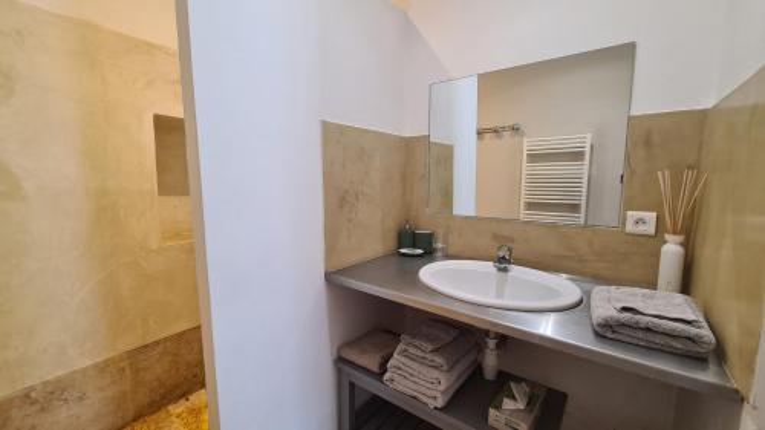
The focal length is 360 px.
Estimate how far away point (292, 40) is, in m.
1.162
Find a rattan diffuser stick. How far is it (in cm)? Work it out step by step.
Position in the image: (683, 201)
Endpoints: (672, 233), (686, 169)
Size in pixels = √((686 - 672)² + (233 - 169)²) = 66 px
Real size ≈ 20.1 cm
Distance = focal length · real size / size in pixels = 360 · 20.1 / 66 = 109.6 cm
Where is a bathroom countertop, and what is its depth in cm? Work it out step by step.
Position in the image: (537, 325)
Endpoints: (329, 273), (736, 389)
Size in pixels = √((736 - 329)² + (389 - 273)²) = 423 px
Real size ≈ 109.9 cm
Distance = focal length · real size / size in pixels = 360 · 109.9 / 423 = 93.5 cm
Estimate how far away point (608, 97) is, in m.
1.232
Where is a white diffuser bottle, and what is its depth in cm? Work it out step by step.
Position in the image: (672, 263)
Endpoints: (669, 291), (675, 234)
Size in pixels = √((675 - 669)² + (291 - 234)²) = 57 px
Real size ≈ 16.9 cm
Distance = focal length · real size / size in pixels = 360 · 16.9 / 57 = 106.7 cm
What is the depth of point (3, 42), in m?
1.186
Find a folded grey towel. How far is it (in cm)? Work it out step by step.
Position in the image: (651, 320)
Endpoints: (591, 302), (713, 337)
Size in pixels = √((713 - 591)² + (337 - 302)²) = 127 px
Real size ≈ 30.3 cm
Distance = focal length · real size / size in pixels = 360 · 30.3 / 127 = 85.9 cm
